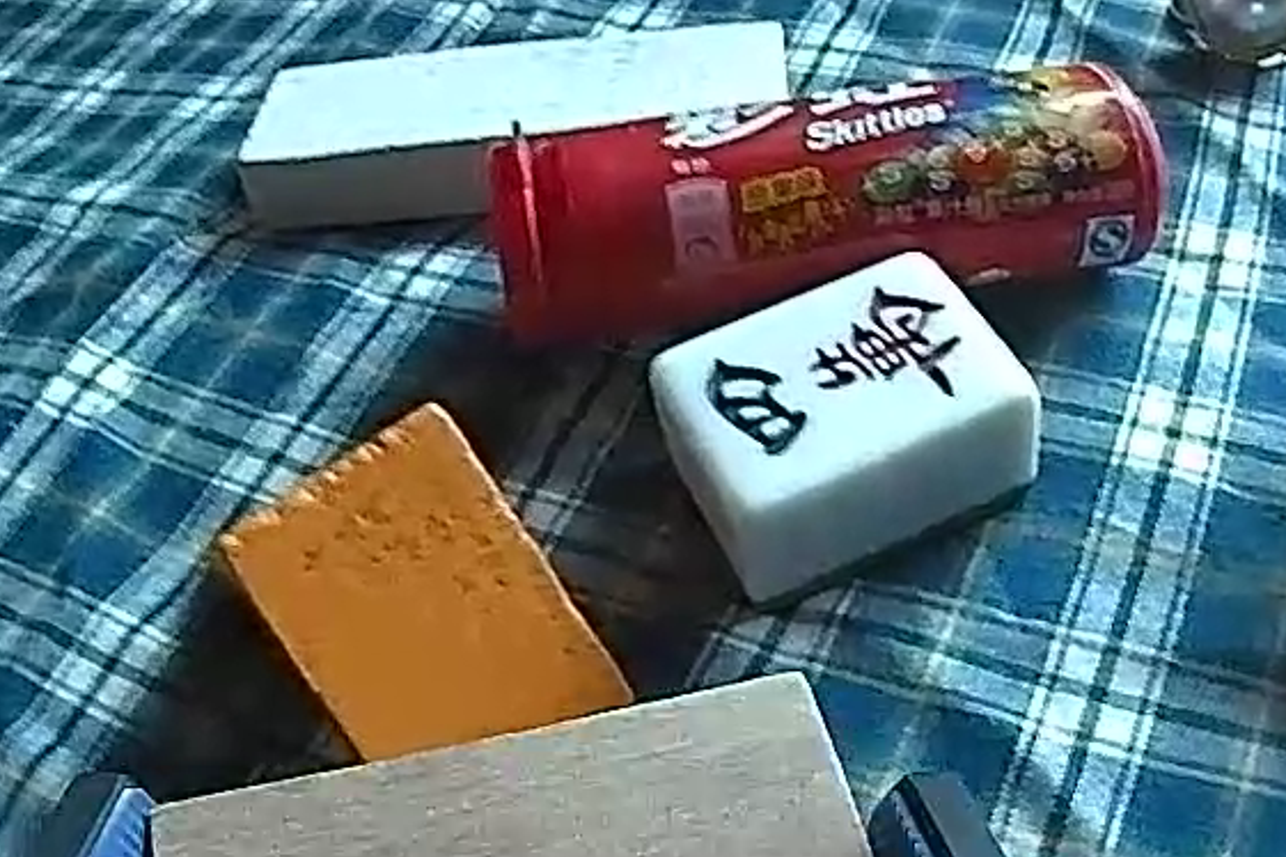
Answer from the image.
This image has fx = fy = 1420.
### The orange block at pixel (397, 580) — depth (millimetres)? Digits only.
153

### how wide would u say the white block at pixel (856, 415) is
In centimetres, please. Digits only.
4

